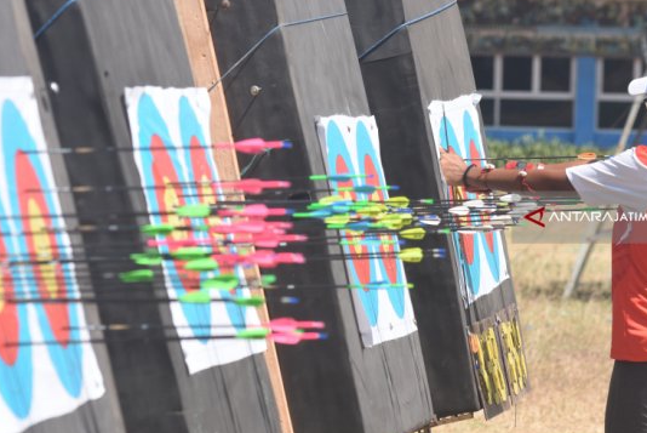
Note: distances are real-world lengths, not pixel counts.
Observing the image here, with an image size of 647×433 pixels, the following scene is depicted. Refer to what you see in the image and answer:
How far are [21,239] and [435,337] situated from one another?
20.7ft

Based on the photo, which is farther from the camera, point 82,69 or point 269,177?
point 269,177

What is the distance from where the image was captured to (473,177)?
10.8 metres

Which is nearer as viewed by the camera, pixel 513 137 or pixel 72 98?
pixel 72 98

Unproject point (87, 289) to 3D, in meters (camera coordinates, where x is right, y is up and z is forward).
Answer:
(-0.49, -0.15, 6.74)

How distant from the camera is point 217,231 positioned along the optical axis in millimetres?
6159

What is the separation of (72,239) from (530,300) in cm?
2106

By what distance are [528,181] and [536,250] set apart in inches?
984

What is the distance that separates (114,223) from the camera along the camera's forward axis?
762cm

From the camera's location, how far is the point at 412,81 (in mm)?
12544

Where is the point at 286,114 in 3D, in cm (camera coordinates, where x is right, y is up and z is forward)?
(-12, 32, 1006)

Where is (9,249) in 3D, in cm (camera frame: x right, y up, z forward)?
(-64, -7, 655)

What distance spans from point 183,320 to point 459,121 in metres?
5.81

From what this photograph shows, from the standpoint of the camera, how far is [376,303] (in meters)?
11.0

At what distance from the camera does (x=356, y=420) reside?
1034 cm

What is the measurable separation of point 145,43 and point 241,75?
1.79 m

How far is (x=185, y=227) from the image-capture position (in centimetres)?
598

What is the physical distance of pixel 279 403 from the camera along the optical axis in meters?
10.1

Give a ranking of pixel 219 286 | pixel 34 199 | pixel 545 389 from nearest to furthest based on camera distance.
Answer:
pixel 219 286 < pixel 34 199 < pixel 545 389

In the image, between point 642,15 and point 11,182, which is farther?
point 642,15

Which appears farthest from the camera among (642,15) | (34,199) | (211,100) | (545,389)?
(642,15)

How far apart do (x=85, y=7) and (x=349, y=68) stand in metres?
3.85

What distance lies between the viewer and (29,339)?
6.65 meters
